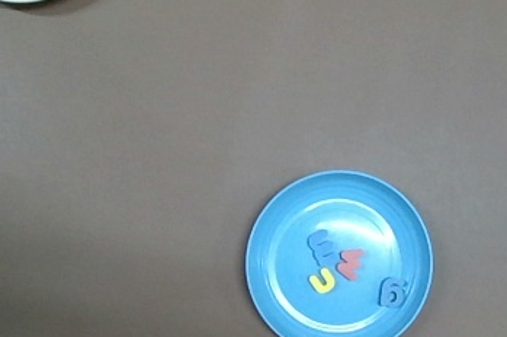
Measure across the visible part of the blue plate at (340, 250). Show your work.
Physical size ≈ 19.6 cm
Edges: (246, 264), (432, 264)
Size in the image = 432 - 246 = 186 px
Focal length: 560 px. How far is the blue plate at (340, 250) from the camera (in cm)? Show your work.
Distance from the camera = focal length * physical size / size in the image = 560 * 19.6 / 186 = 59.0 cm
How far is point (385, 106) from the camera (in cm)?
60.8
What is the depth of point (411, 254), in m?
0.607
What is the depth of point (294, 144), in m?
0.605
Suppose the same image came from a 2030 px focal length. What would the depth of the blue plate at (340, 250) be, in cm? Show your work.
Distance from the camera = focal length * physical size / size in the image = 2030 * 19.6 / 186 = 213.9 cm
